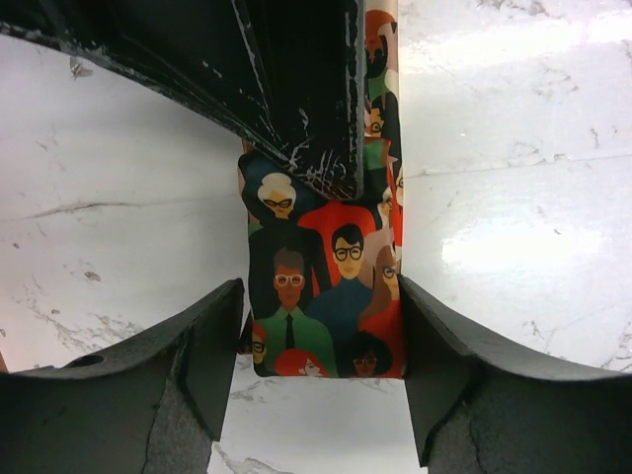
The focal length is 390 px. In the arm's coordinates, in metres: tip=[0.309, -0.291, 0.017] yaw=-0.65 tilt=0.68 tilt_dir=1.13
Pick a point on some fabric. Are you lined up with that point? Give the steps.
Fabric: pixel (323, 288)
Where the gripper would land if lowered straight down: (317, 286)
Offset right in the picture ~ 0.007 m
Offset up in the picture ~ 0.010 m
Picture right, in the arm's axes = (cos(yaw), sin(yaw)) = (cos(-0.65), sin(-0.65)) = (0.796, -0.605)
Picture up, in the arm's axes = (-sin(yaw), cos(yaw)) = (0.605, 0.796)
Move = offset right * picture right + offset up * picture up = 0.007 * (0.796, -0.605) + 0.010 * (0.605, 0.796) = (0.012, 0.004) m
Target = tip + move = (0.309, -0.291) + (0.012, 0.004) = (0.321, -0.287) m
Distance to move = sqrt(0.012**2 + 0.004**2) = 0.013 m
Lined up (within 0.02 m)? 0.013 < 0.02, so yes
